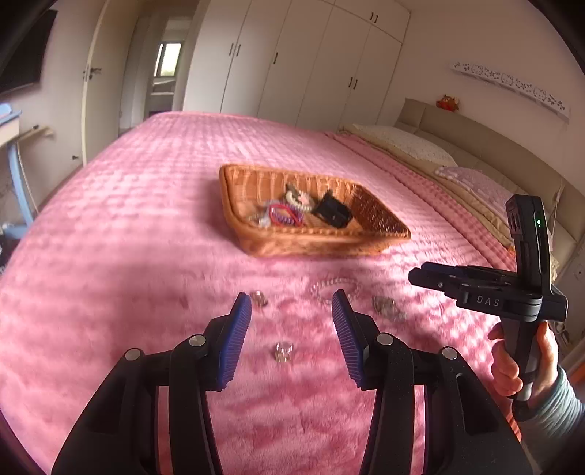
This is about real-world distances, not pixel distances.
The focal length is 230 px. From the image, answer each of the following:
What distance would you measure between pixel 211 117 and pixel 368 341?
4.236 feet

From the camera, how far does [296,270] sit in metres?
0.279

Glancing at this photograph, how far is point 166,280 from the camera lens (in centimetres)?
20.7

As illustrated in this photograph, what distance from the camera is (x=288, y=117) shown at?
1979mm

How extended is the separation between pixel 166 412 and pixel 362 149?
4.628ft

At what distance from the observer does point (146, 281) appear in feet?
0.645

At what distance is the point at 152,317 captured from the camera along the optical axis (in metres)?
0.169

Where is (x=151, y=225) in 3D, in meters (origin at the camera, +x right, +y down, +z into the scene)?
(-0.191, -0.022, 0.264)

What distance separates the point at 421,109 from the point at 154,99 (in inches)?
166.93

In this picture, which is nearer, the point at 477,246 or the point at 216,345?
the point at 216,345

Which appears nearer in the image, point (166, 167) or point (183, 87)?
point (166, 167)

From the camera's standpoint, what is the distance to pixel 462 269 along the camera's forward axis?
0.682 ft

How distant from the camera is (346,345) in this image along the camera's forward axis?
8.2cm

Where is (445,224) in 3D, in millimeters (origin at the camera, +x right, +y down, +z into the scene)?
(532, -59, 652)

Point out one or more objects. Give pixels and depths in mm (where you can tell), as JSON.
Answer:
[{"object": "headboard", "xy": [459, 159], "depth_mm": 1200}, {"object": "wicker basket", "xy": [311, 249], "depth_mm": 287}, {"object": "bead bracelet", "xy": [335, 288]}]

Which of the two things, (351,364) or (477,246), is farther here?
(477,246)

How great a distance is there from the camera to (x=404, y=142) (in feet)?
3.869

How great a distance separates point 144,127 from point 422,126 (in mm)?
1964
